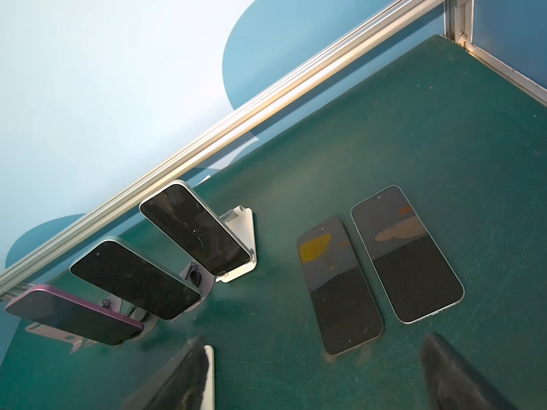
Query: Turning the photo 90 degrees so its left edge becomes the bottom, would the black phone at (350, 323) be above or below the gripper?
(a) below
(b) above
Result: b
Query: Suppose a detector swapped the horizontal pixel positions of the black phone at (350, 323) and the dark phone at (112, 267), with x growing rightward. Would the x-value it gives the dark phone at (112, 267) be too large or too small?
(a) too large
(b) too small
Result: a
